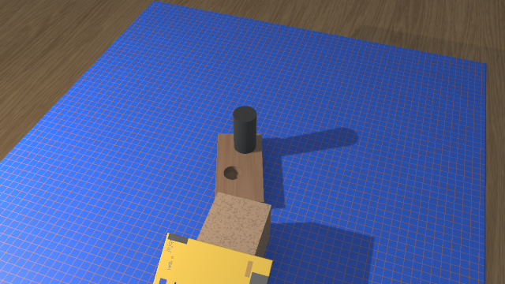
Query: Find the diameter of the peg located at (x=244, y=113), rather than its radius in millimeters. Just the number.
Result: 28
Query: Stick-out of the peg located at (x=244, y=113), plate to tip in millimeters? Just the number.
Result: 54
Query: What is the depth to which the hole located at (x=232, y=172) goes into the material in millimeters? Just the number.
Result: 10
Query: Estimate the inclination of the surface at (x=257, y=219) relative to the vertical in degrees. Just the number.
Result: 90
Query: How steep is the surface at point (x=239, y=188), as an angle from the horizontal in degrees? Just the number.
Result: 0
